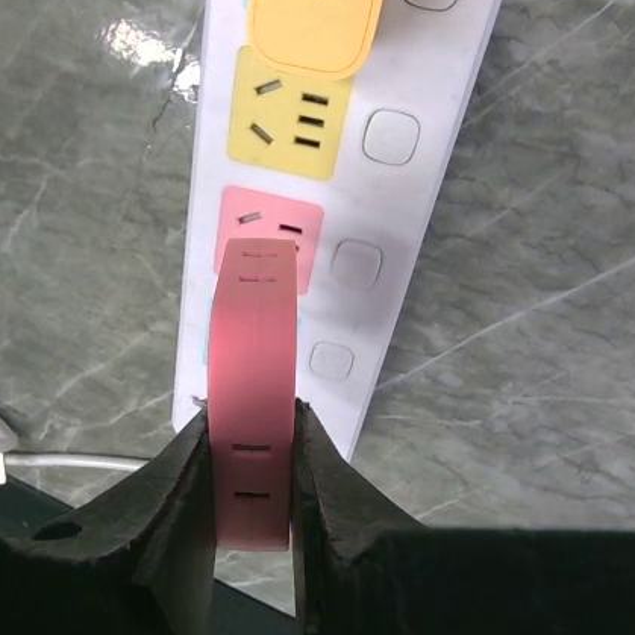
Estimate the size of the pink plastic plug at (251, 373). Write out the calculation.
Real size: about 7.1 cm
Opposite edges: (247, 549), (255, 239)
Apparent size = sqrt((255 - 247)^2 + (549 - 239)^2) = 310 px
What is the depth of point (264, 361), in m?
0.114
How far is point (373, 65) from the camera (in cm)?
16.4
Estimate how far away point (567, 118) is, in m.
0.189
